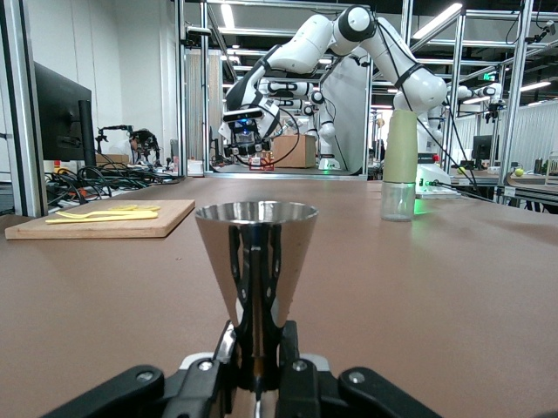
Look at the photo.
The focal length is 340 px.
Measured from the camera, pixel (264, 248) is 0.116 m away.
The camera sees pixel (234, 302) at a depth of 0.128 m.
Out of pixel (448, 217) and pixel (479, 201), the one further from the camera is pixel (479, 201).
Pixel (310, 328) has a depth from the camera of 0.270 m.
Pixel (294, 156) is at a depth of 3.288 m.
